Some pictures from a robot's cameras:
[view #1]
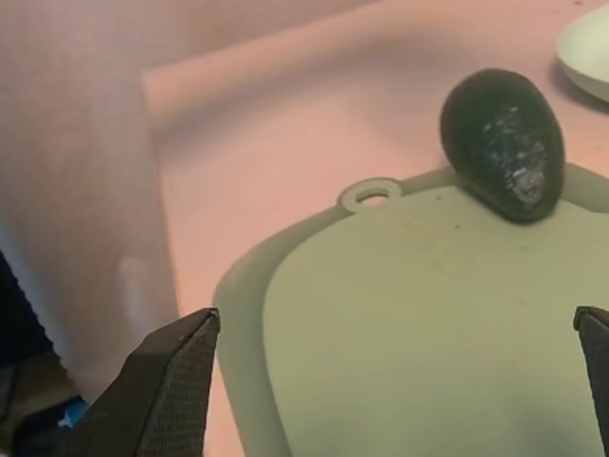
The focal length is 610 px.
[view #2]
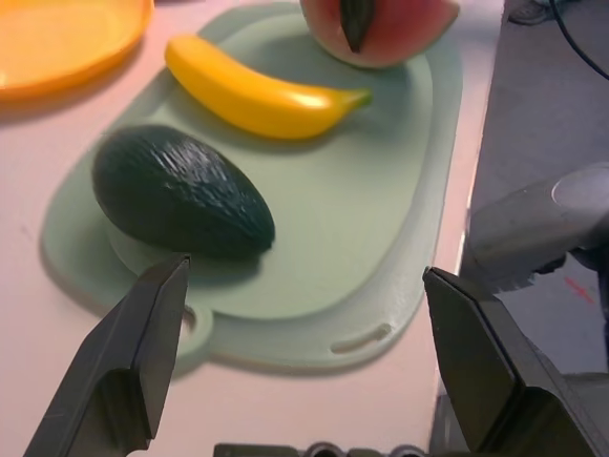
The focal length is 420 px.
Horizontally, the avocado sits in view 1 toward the right.
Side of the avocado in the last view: left.
